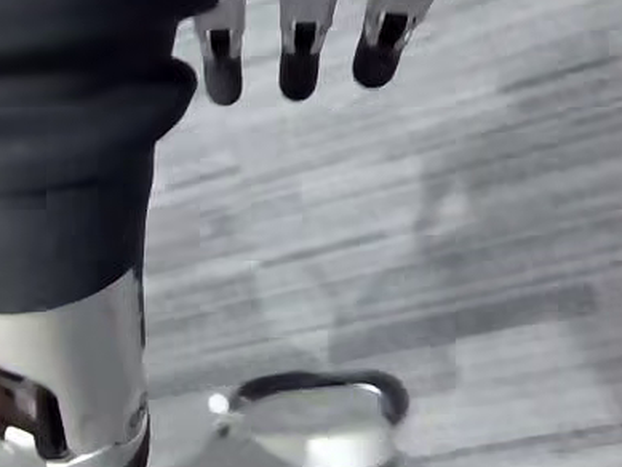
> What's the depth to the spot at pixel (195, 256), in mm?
629
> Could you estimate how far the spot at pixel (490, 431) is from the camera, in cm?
55.8
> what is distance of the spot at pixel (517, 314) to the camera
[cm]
58.0
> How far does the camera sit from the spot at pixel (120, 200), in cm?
6.3
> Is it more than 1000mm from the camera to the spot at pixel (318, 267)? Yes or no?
no
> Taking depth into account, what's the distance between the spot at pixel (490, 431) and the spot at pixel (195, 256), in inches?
15.2
